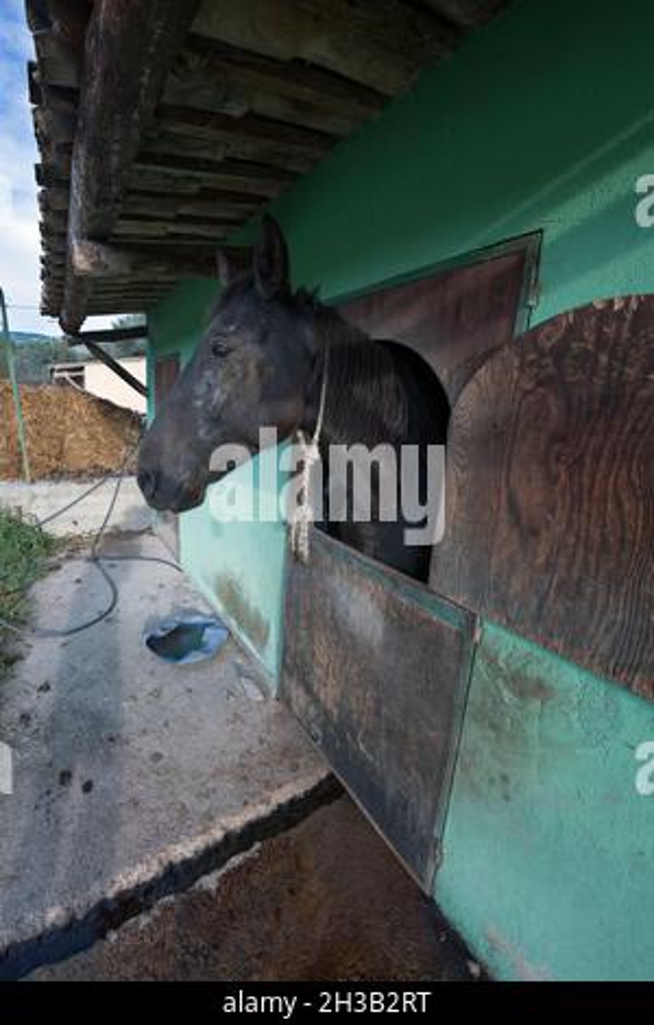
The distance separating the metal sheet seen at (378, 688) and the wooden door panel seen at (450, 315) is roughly 110 cm.
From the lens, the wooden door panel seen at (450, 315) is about 140 cm away.
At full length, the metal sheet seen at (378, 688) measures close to 115 cm.
